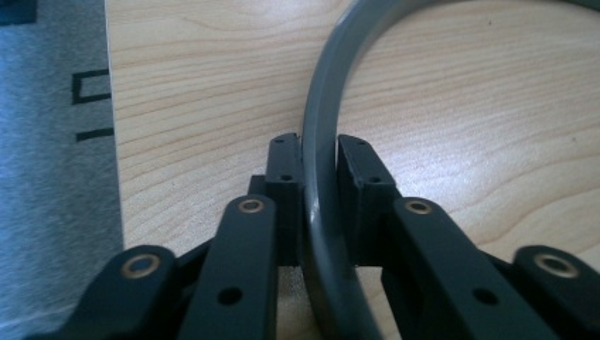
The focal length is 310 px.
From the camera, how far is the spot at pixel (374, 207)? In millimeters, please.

78

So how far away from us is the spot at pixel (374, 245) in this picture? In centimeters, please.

8.2

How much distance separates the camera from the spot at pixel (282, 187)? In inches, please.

3.1

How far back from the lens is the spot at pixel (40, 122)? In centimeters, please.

77.5

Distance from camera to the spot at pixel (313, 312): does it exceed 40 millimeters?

Yes.

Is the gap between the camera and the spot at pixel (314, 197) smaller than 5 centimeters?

No.

